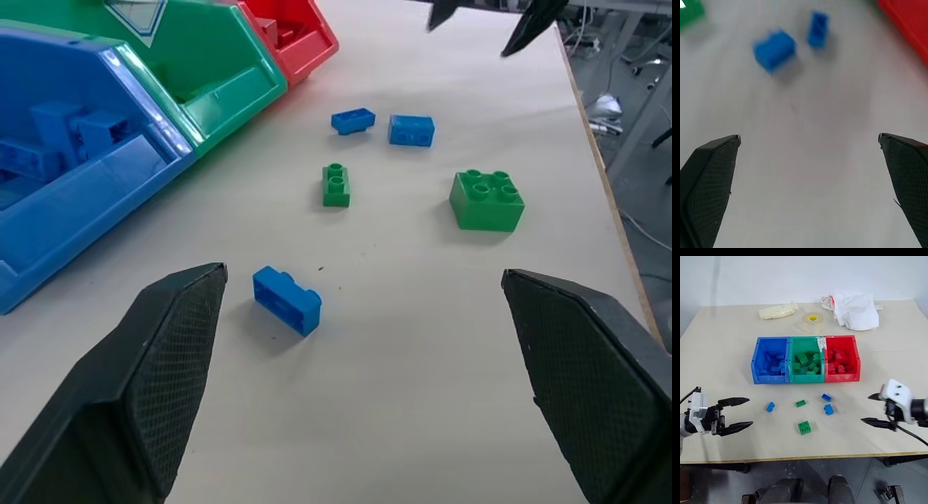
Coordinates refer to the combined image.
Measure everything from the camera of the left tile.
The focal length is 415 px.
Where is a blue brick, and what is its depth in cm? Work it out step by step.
Pixel: (286, 299)
Endpoints: (255, 273), (320, 322)
Size in pixels = √((320 − 255)² + (322 − 273)²) = 81 px
Real size ≈ 3.4 cm
Depth = focal length × real size / size in pixels = 415 × 3.4 / 81 = 17.4 cm
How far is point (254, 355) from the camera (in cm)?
16.2
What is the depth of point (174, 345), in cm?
7.0
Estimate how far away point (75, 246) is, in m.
0.162
